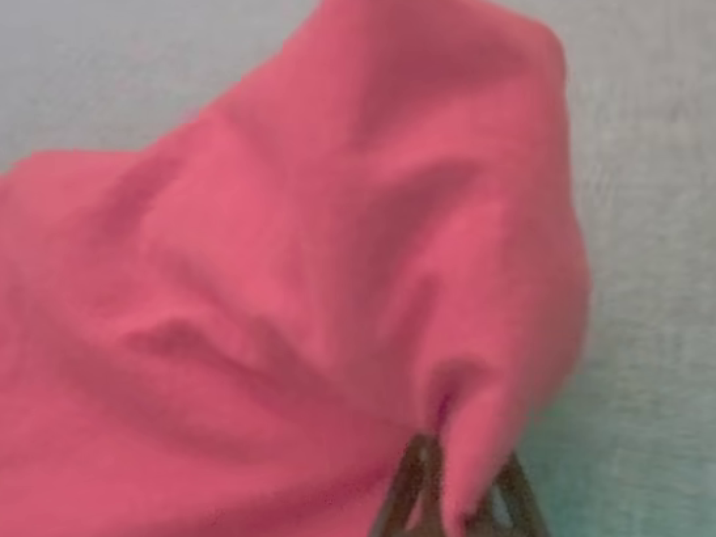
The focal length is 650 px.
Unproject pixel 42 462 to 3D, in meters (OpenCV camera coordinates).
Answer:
(-0.066, 0.041, 0.139)

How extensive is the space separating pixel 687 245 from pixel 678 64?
0.075 metres

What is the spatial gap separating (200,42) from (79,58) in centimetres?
7.0

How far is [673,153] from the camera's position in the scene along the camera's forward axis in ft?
0.571

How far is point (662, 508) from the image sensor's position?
0.116 m

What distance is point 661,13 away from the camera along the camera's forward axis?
22.2 cm

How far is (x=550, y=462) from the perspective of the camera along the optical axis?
5.08 inches

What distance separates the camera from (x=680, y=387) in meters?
0.130

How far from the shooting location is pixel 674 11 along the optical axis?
8.68 inches

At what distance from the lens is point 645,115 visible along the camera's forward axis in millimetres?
187

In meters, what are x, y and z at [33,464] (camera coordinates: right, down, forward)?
(-0.068, 0.041, 0.139)

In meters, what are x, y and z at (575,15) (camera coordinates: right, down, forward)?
(0.076, -0.088, 0.236)

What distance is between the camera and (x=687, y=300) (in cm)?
14.3

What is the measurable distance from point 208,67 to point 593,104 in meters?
0.162

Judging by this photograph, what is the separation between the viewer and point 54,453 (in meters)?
0.139
